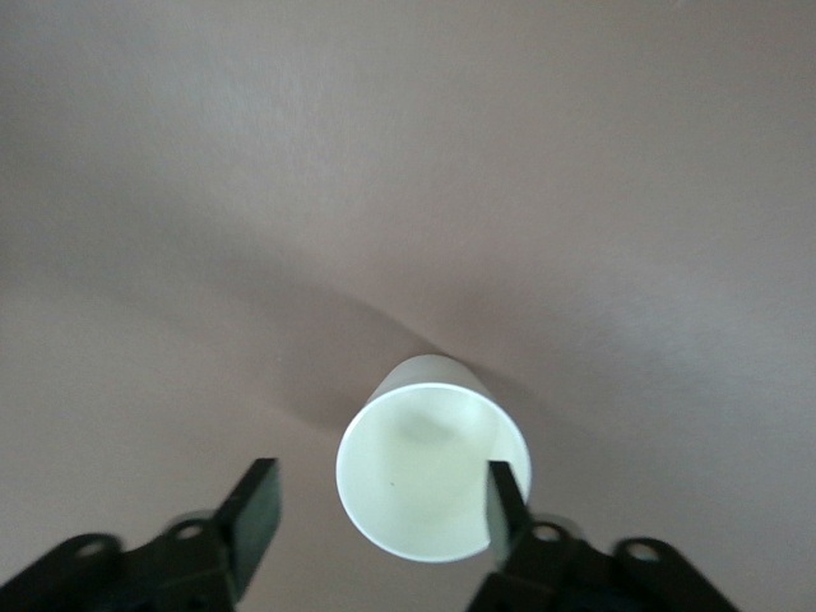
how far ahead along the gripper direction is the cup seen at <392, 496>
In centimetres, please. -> 6cm.
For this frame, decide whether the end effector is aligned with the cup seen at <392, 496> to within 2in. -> Yes.
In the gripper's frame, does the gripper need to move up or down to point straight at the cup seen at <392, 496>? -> Down.
